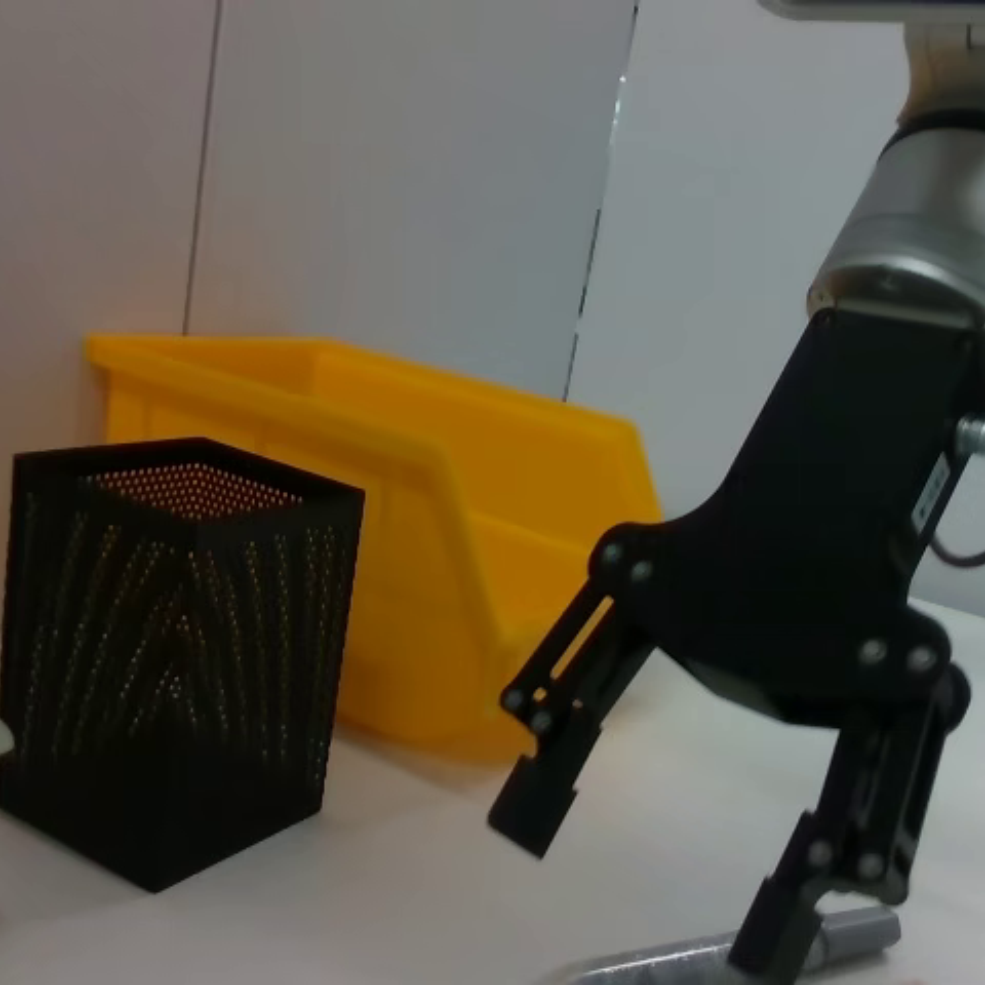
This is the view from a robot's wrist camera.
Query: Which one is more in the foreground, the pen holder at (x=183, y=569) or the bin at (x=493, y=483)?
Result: The pen holder, it seems.
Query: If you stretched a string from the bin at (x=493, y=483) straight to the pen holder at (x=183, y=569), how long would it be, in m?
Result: approx 0.252 m
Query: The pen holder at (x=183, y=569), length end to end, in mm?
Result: Around 142 mm long.
